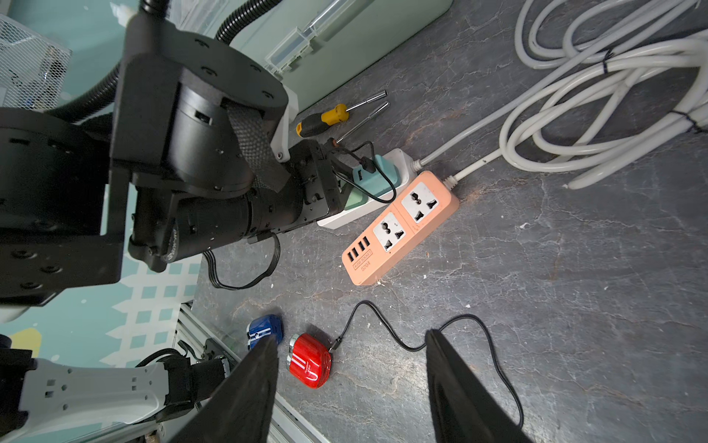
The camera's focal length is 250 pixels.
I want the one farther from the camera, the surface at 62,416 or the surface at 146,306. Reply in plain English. Of the pair the surface at 62,416 and the surface at 146,306, the one farther out is the surface at 146,306.
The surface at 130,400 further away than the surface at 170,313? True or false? false
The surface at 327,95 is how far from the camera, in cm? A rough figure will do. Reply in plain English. Looking through the camera, the surface at 327,95 is about 46 cm away.
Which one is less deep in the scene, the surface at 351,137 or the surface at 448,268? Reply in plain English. Between the surface at 351,137 and the surface at 448,268, the one more in the foreground is the surface at 448,268.
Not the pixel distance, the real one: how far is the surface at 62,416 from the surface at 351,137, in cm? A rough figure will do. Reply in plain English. The distance separating the surface at 62,416 and the surface at 351,137 is roughly 49 cm.
